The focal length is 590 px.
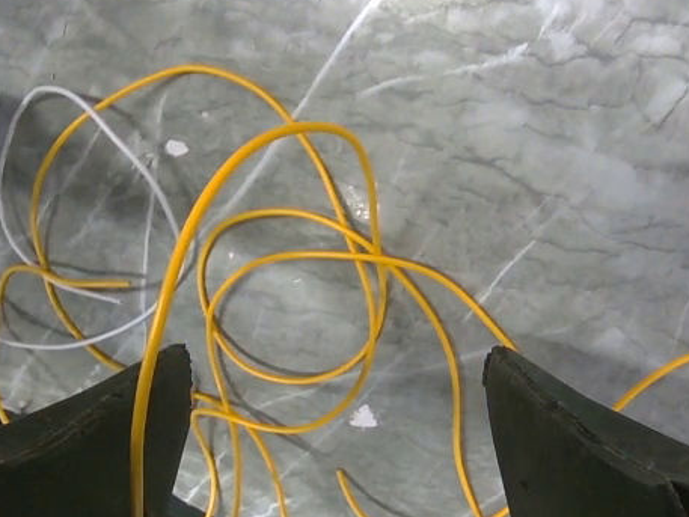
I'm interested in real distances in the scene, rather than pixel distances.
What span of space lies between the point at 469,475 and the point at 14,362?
0.19m

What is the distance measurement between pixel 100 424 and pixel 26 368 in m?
0.17

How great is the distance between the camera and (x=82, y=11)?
7.59 inches

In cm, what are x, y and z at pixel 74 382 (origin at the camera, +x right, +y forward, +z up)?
(-10.8, 23.6, -5.0)

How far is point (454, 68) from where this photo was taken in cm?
15.9

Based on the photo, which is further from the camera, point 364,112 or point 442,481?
point 442,481

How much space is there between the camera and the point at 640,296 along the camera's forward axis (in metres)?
0.16

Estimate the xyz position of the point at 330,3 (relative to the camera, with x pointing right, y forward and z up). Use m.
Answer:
(-0.004, 0.166, 0.070)

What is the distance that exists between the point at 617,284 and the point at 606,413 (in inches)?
2.76

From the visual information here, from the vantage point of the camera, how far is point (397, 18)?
6.33 inches

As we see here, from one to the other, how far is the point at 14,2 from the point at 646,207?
206 millimetres

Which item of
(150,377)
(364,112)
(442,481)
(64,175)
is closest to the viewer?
(150,377)

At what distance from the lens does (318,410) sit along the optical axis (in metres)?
0.20

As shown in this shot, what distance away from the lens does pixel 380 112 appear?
16.8 cm

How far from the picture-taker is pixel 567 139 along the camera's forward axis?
15.3 cm

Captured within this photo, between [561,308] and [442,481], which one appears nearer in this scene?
[561,308]

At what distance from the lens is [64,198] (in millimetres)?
214

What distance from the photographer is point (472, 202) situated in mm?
165

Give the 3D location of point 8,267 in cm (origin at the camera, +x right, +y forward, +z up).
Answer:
(-13.1, 23.2, -0.4)

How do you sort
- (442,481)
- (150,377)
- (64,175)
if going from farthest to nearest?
(64,175) > (442,481) > (150,377)

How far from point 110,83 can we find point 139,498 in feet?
0.45

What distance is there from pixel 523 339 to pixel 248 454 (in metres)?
0.11

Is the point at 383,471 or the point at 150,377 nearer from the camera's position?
the point at 150,377
